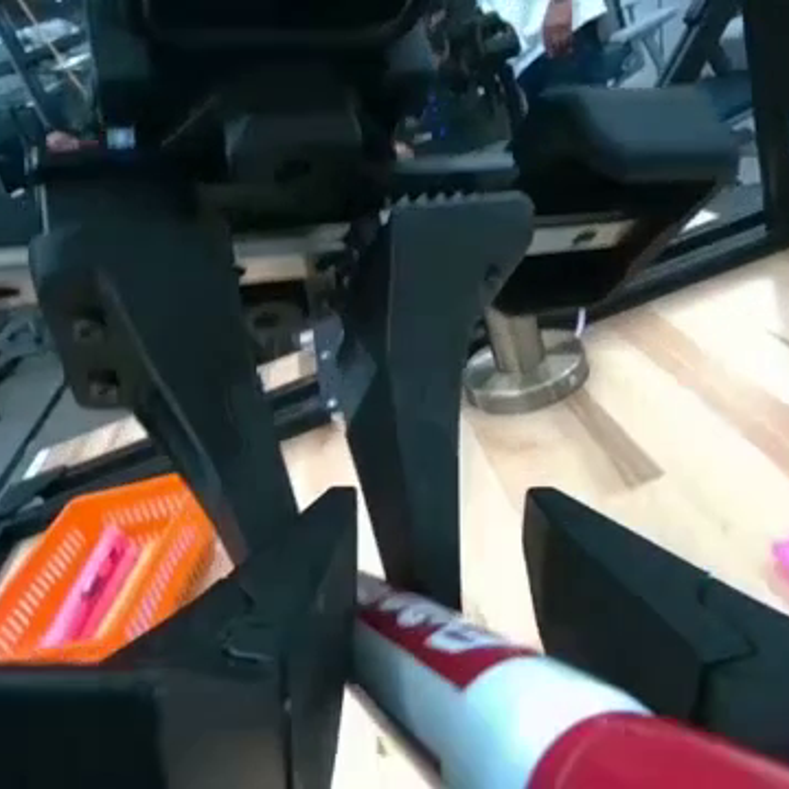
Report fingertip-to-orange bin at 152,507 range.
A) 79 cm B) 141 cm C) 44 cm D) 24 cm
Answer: C
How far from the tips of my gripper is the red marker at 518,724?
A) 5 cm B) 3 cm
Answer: A
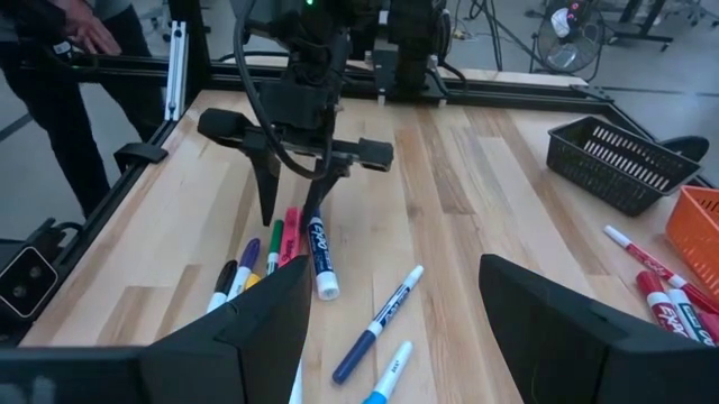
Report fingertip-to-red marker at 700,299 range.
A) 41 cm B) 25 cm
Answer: A
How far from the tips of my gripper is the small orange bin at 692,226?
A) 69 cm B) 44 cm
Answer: B
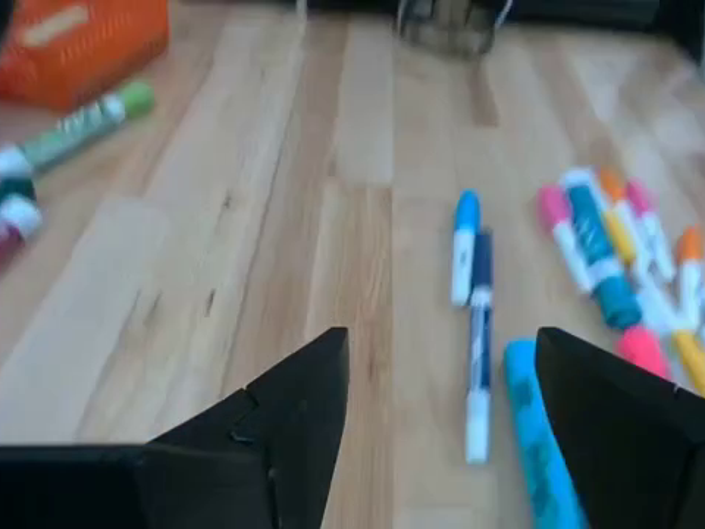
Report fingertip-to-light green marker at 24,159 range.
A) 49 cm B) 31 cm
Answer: B
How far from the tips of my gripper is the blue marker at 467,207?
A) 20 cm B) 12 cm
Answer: A
